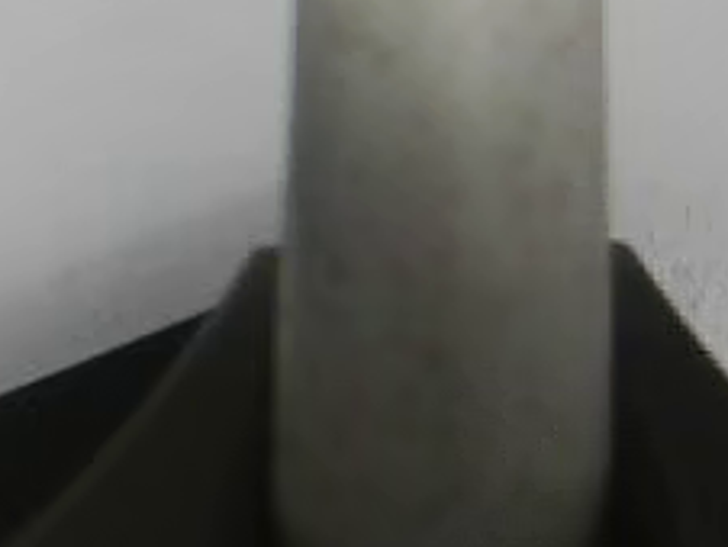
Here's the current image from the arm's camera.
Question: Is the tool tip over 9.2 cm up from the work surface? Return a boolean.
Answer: True

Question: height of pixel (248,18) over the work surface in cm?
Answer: 0.0 cm

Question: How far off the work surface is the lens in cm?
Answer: 33.3 cm

